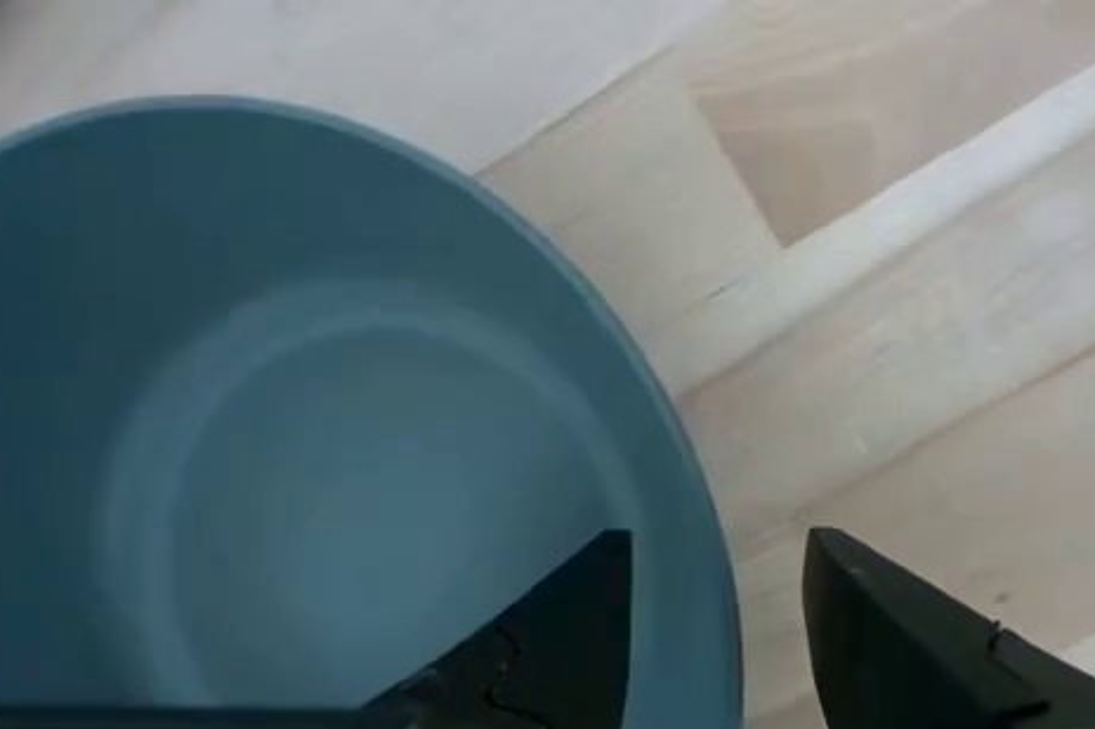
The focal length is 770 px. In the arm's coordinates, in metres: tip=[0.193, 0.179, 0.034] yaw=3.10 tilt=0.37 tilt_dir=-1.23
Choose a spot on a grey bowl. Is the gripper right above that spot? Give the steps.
Grey bowl: at (284, 414)
Going straight down, the gripper lands at: (734, 523)
Gap right in the picture ≈ -0.096 m
Gap up in the picture ≈ 0.022 m
Picture right, in the arm's axes = (cos(yaw), sin(yaw)) = (cos(3.10), sin(3.10)) = (-0.999, 0.042)
Picture up, in the arm's axes = (-sin(yaw), cos(yaw)) = (-0.042, -0.999)
Move = gap right * picture right + gap up * picture up = -0.096 * (-0.999, 0.042) + 0.022 * (-0.042, -0.999) = (0.095, -0.026) m
Goal = tip + move = (0.193, 0.179) + (0.095, -0.026) = (0.288, 0.153) m
Distance to move = sqrt(0.095^2 + (-0.026)^2) = 0.098 m
Lined up (within 0.02 m)? 0.098 >= 0.02, so no
